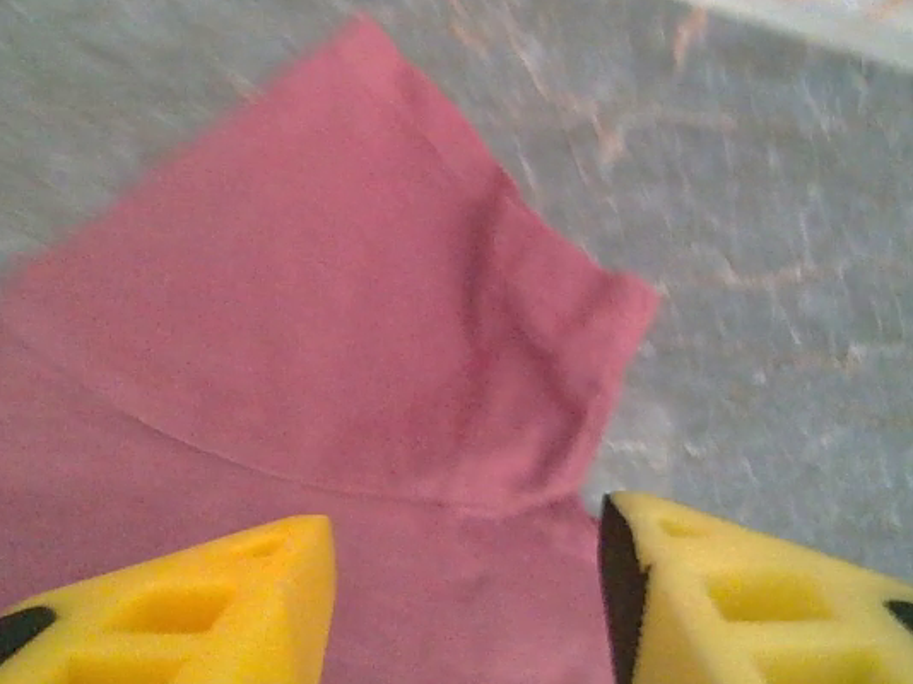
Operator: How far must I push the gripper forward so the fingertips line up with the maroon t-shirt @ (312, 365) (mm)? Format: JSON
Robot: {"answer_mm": 113}
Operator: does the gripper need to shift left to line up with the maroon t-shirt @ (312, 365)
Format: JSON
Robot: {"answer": true}
